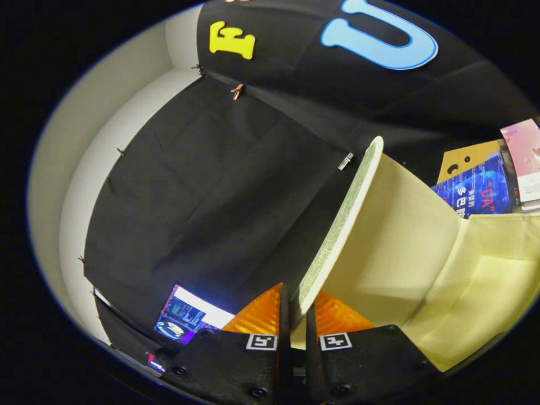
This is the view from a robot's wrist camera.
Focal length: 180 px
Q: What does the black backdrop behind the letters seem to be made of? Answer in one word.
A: Fabric
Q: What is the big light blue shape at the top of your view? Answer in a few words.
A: A letter U
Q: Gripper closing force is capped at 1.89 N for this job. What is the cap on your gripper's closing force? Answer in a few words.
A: 1.89 N
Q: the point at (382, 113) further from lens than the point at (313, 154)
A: No
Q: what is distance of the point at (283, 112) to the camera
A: 90.0 centimeters
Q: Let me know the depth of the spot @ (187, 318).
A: 63.8 centimeters
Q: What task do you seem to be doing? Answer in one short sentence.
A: You seem to be gripping a pale cream object by its edge, perhaps to move it.
